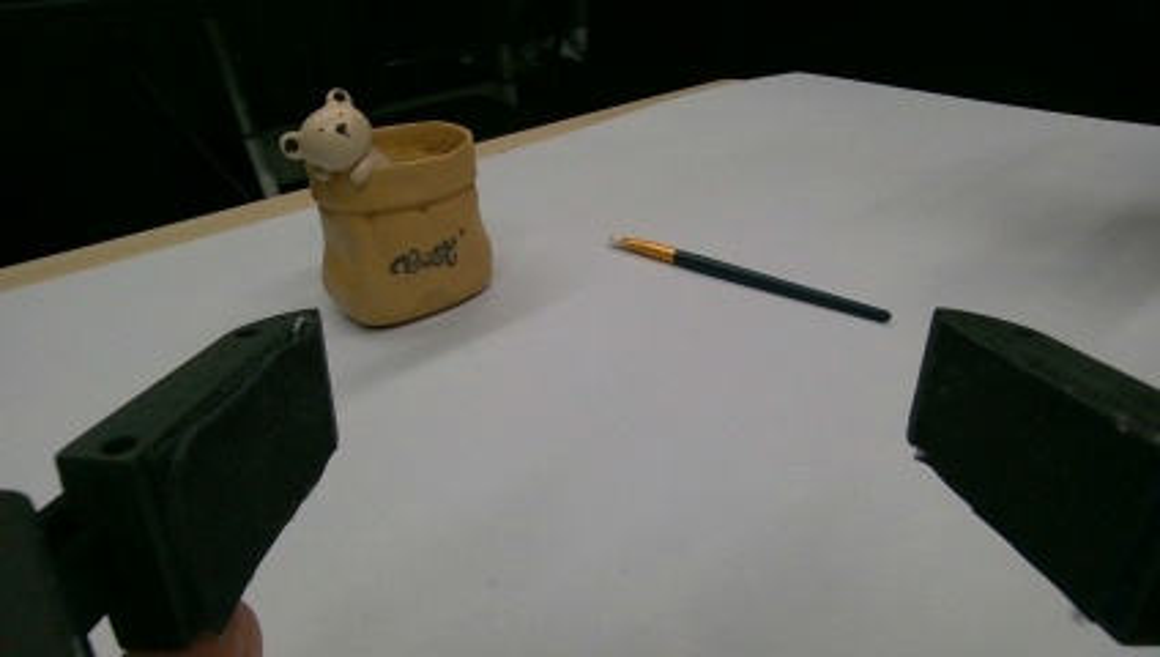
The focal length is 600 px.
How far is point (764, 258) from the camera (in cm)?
32.7
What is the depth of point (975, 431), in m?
0.080
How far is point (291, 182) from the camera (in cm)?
158.5
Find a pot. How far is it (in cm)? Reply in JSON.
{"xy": [400, 225], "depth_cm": 26.3}
